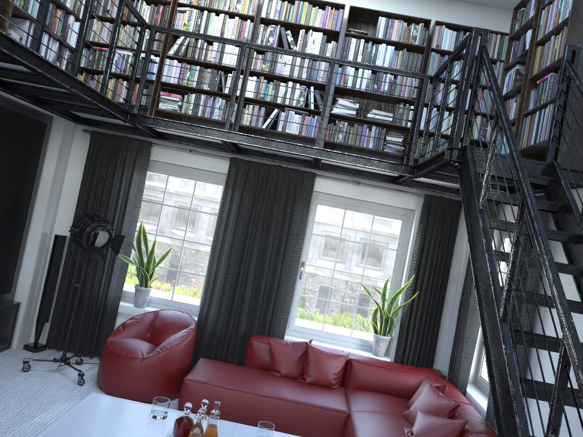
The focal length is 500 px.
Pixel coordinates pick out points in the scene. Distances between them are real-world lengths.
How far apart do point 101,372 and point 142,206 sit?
1.83 m

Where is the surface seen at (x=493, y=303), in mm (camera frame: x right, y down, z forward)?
(950, 496, 2374)

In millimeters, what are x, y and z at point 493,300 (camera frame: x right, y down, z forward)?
(953, 480, 2375)

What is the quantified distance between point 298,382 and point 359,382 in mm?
645

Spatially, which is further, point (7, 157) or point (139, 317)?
point (139, 317)

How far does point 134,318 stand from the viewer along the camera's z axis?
508 cm

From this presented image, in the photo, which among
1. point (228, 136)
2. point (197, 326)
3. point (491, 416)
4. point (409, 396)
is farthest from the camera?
point (197, 326)

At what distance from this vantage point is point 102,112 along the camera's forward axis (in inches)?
182

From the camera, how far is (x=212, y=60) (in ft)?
17.4

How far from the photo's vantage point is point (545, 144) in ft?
11.6

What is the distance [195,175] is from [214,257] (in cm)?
95

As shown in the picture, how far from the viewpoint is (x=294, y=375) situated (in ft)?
15.6

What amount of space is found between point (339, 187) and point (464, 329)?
1.88 metres

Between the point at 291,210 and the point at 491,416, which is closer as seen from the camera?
the point at 491,416

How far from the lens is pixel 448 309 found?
533 cm

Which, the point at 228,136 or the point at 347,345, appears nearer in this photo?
the point at 228,136

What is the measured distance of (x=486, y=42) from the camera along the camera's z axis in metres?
3.39

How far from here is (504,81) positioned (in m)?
4.61

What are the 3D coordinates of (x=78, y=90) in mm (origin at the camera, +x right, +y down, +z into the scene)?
(-1525, -769, 3608)

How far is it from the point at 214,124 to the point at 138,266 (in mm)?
1707

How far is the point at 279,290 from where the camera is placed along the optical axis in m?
5.33

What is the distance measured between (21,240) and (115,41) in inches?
95.4

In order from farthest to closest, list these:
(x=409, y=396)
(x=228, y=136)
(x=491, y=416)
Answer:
(x=409, y=396) → (x=228, y=136) → (x=491, y=416)
